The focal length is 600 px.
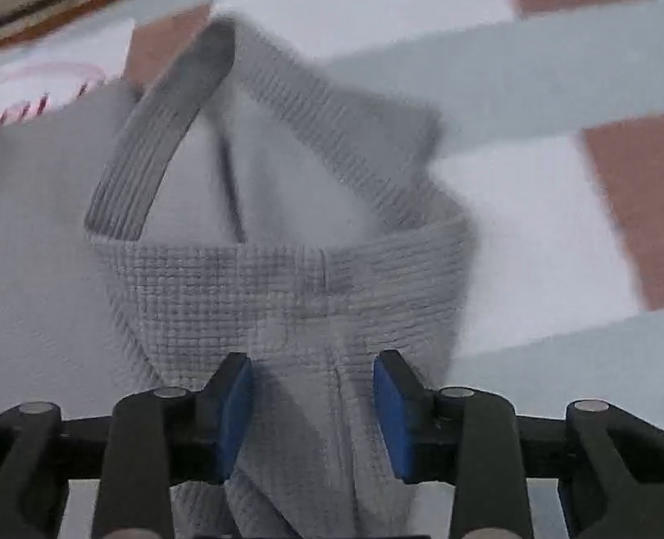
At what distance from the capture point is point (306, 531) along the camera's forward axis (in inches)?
5.47

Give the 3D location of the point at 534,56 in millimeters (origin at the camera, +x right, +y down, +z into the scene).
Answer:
(79, -82, 218)

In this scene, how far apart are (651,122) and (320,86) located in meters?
0.118

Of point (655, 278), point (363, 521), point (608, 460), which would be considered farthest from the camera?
point (655, 278)

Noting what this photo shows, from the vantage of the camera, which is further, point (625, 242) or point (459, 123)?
point (459, 123)

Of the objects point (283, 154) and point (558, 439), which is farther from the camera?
point (283, 154)

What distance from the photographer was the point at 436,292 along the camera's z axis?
6.39 inches

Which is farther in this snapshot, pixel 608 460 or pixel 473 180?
pixel 473 180

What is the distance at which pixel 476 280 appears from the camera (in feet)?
0.590

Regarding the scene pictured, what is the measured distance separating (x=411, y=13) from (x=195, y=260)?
15.9 cm

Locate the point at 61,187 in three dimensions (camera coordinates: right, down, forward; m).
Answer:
(-0.106, -0.031, 0.222)

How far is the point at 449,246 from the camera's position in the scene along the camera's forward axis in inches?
6.72

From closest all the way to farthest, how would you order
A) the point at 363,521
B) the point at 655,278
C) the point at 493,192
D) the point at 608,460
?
1. the point at 608,460
2. the point at 363,521
3. the point at 655,278
4. the point at 493,192

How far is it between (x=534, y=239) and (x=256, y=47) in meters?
0.112

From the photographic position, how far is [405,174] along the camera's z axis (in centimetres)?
18.7

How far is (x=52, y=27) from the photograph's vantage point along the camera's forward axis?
1.038ft

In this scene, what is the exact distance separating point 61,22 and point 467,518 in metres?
0.352

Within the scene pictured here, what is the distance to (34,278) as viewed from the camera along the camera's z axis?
0.204 m

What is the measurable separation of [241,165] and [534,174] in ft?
0.315

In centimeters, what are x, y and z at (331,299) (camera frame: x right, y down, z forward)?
(0.0, 0.8, 15.6)

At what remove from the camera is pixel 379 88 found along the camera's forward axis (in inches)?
8.96

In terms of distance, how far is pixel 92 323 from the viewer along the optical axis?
0.189m

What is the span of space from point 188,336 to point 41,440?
0.243ft
